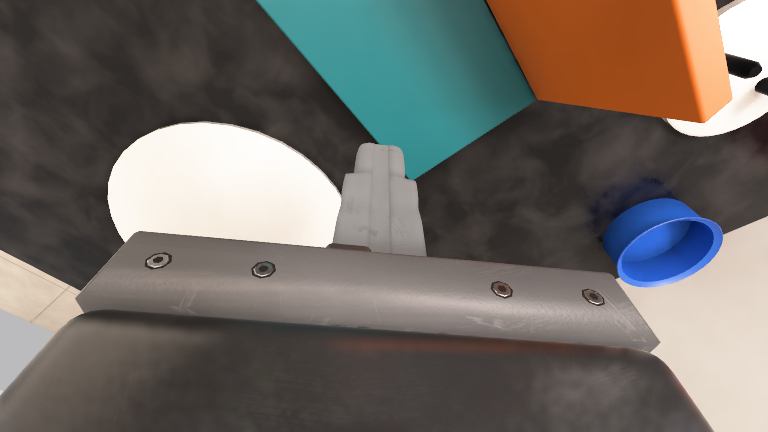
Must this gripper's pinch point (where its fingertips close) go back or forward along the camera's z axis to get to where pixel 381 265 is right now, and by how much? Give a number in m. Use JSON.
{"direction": "back", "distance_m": 0.086}

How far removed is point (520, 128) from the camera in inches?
12.33

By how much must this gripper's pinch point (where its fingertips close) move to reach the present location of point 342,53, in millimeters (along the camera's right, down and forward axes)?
(-27, -92, 86)

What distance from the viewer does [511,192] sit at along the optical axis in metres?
0.355

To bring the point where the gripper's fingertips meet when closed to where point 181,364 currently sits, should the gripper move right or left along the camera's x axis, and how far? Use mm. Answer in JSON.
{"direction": "left", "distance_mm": 29}

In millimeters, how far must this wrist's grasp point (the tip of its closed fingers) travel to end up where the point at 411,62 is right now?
127

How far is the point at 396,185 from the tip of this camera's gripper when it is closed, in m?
0.038

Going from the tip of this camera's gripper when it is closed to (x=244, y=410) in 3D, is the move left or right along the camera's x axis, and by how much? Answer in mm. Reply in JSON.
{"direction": "left", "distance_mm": 17}

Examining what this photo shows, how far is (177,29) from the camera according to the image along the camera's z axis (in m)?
0.265

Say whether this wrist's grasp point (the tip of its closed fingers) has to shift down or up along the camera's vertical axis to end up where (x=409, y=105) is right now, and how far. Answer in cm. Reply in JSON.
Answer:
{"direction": "up", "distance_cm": 6.2}

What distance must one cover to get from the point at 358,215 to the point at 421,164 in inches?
7.92

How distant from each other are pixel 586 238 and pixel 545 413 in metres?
0.396

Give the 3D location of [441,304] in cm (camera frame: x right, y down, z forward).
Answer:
(1.2, 1.8, 6.9)

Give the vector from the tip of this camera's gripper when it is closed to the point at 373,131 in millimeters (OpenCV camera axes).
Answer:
(-6, -45, 121)

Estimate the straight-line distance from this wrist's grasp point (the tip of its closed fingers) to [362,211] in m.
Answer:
0.056

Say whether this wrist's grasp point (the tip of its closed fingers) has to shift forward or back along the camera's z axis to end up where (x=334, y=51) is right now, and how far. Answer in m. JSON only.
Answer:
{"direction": "forward", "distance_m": 0.085}

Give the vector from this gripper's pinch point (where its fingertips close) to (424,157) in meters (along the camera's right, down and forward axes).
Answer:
(0.037, -0.026, 0.135)

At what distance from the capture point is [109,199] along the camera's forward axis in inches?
13.95

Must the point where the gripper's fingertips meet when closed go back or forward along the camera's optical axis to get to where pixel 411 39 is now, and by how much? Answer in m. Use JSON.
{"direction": "forward", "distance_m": 0.081}

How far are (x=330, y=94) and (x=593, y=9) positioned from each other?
0.195m
